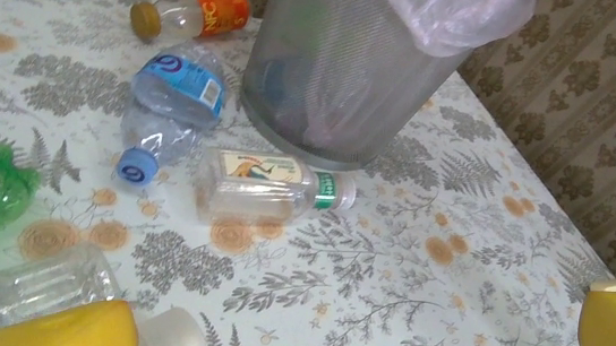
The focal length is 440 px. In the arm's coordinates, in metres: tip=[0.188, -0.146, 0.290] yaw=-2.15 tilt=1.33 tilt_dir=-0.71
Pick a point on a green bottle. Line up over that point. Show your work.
Green bottle: pixel (8, 187)
Going straight down, the gripper lands: below the image
Error right in the image ≈ -0.154 m
Error up in the image ≈ 0.170 m
Image right, in the arm's axes = (cos(yaw), sin(yaw)) = (cos(-2.15), sin(-2.15)) = (-0.547, -0.837)
Image up, in the arm's axes = (-sin(yaw), cos(yaw)) = (0.837, -0.547)
Move = error right * image right + error up * image up = -0.154 * (-0.547, -0.837) + 0.170 * (0.837, -0.547) = (0.227, 0.036) m
Target = tip + move = (0.188, -0.146) + (0.227, 0.036) = (0.415, -0.110) m
Distance to move = sqrt(0.227^2 + 0.036^2) = 0.230 m
Already lined up (within 0.02 m)? 0.230 >= 0.02, so no
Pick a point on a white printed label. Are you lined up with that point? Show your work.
White printed label: pixel (242, 166)
Going straight down, the gripper lands: below the image
Error right in the image ≈ -0.001 m
Error up in the image ≈ 0.252 m
Image right, in the arm's axes = (cos(yaw), sin(yaw)) = (cos(-2.15), sin(-2.15)) = (-0.547, -0.837)
Image up, in the arm's axes = (-sin(yaw), cos(yaw)) = (0.837, -0.547)
Move = error right * image right + error up * image up = -0.001 * (-0.547, -0.837) + 0.252 * (0.837, -0.547) = (0.211, -0.137) m
Target = tip + move = (0.188, -0.146) + (0.211, -0.137) = (0.399, -0.283) m
Distance to move = sqrt(0.211^2 + (-0.137)^2) = 0.252 m
Lined up (within 0.02 m)? 0.252 >= 0.02, so no
